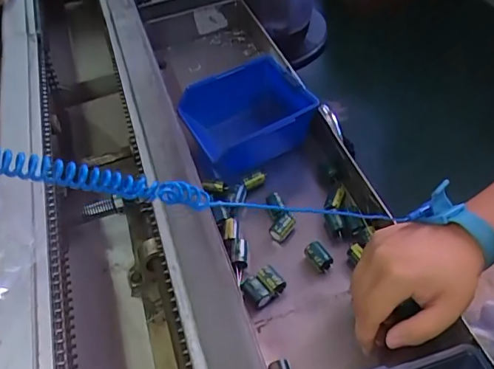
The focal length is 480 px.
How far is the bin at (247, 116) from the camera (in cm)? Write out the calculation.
Edges: (200, 148), (309, 90)
Real size ≈ 13.7 cm
Apparent size = √((309 - 200)² + (148 - 90)²) = 123 px
Distance = focal length × real size / apparent size = 480 × 13.7 / 123 = 53.5 cm
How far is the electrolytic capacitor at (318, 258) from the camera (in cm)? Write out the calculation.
Edges: (308, 244), (329, 269)
Real size ≈ 3.0 cm
Apparent size = √((329 - 308)² + (269 - 244)²) = 33 px
Distance = focal length × real size / apparent size = 480 × 3.0 / 33 = 43.6 cm
